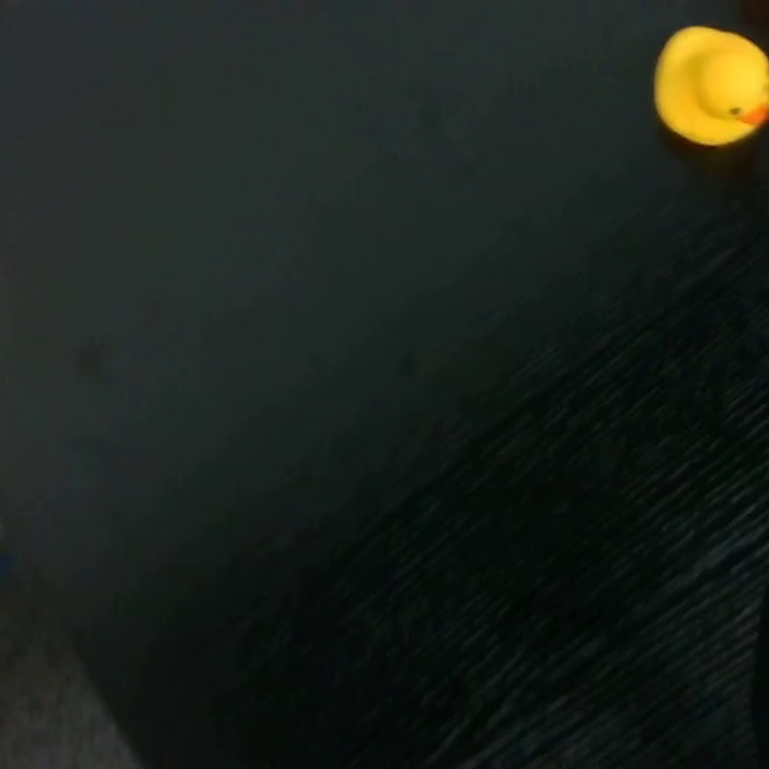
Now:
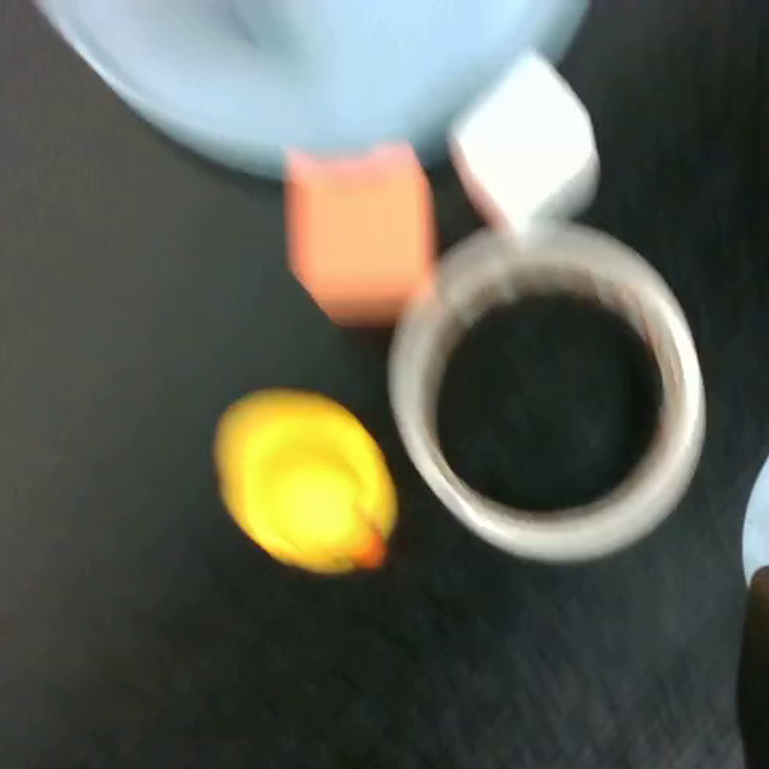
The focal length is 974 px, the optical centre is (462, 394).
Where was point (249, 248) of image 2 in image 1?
out of view
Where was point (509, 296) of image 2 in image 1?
out of view
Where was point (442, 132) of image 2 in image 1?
out of view
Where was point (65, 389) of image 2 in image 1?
[533, 20]
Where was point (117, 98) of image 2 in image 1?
out of view
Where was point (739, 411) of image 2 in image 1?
out of view
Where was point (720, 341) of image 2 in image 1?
out of view
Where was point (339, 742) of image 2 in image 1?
[703, 274]
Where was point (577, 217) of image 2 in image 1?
out of view
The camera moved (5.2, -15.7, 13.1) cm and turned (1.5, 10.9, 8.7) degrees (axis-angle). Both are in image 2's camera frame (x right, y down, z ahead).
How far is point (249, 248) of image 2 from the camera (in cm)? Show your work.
Match in image 1: out of view, so can't triangulate
Depth ≈ 33.6 cm
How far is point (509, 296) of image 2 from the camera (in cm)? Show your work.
Match in image 1: out of view, so can't triangulate
Depth ≈ 32.5 cm
